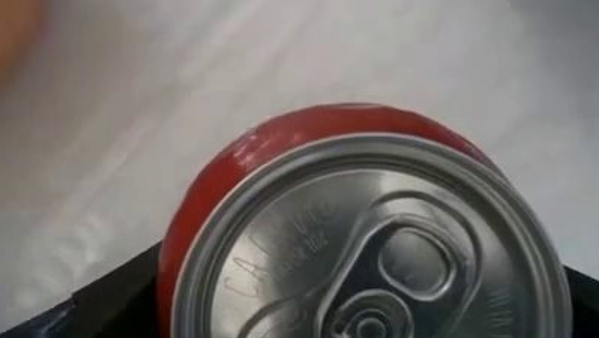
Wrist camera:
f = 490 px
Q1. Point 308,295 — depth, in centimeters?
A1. Point 308,295 sits about 7.1 centimeters away.

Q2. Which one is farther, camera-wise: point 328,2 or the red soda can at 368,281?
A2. Point 328,2, I'd say.

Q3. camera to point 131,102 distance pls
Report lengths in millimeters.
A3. Point 131,102 sits about 205 millimeters away.

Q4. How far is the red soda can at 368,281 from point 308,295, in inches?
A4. roughly 0.4 inches

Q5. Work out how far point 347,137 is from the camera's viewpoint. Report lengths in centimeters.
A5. Estimated at 7.2 centimeters.

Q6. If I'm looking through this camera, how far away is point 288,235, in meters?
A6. Depth: 0.071 meters.

